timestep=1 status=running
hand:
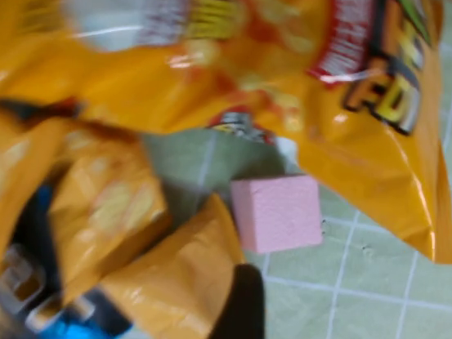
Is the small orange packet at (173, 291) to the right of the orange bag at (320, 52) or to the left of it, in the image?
left
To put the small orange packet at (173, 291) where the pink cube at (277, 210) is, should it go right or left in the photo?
right
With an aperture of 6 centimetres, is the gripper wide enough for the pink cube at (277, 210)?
yep
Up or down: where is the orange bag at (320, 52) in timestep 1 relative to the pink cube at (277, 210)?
up
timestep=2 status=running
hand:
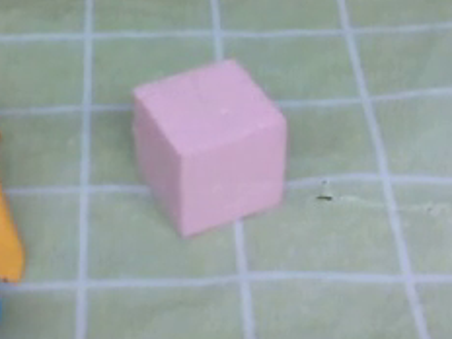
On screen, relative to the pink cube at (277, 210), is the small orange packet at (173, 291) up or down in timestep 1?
down
